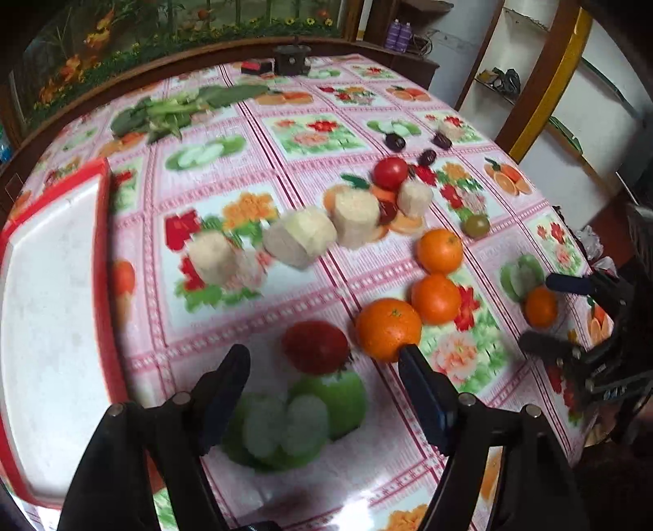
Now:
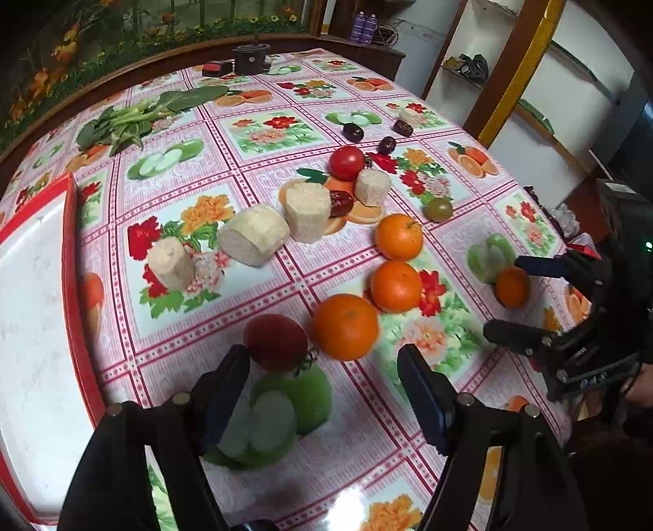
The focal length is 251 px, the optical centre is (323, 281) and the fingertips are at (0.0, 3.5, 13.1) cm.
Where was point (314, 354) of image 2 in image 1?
[352, 359]
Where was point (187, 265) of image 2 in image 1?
[229, 261]
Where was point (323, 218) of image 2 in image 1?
[370, 226]
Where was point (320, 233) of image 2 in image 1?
[365, 241]
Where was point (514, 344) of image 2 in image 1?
[546, 355]
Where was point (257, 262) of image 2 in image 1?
[301, 264]
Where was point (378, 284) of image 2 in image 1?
[418, 296]
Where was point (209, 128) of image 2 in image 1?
[251, 125]
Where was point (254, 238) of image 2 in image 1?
[302, 240]
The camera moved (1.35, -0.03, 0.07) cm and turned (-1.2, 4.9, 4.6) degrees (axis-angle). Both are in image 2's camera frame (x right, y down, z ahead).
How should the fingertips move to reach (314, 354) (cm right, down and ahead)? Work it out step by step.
Same point in image 1: (352, 359)
Lens distortion: too large to triangulate
Estimated depth ≈ 14.0 cm
Right of the camera = (x − centre x) × depth / focal length = (314 − 323) × 14.0 / 251 = -0.5 cm
Down from the camera = (y − centre y) × depth / focal length = (354 − 281) × 14.0 / 251 = 4.1 cm
From the fingertips = (right, down, depth) − fingertips = (-0.5, 4.1, 14.0) − (0.0, 3.5, 13.1) = (-0.5, 0.6, 0.9) cm
Between the fingers? maybe
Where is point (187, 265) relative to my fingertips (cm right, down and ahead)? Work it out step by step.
Same point in image 1: (229, 261)
Lens distortion: too large to triangulate
Estimated depth ≈ 13.3 cm
Right of the camera ≈ -8.0 cm
Down from the camera ≈ -0.9 cm
From the fingertips = (right, down, depth) − fingertips = (-8.0, -0.9, 13.3) − (0.0, 3.5, 13.1) = (-8.0, -4.4, 0.2) cm
Between the fingers? no
